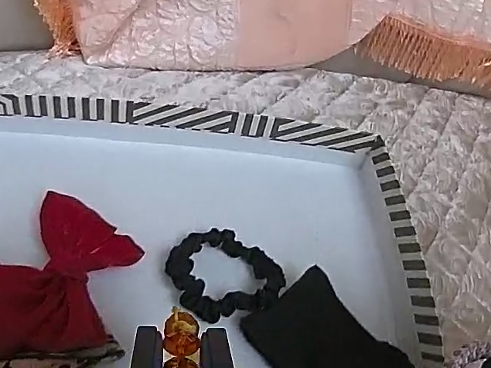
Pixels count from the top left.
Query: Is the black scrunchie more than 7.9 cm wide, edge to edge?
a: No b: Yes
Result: a: No
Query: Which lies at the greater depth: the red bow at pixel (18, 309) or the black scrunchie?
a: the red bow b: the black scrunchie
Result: b: the black scrunchie
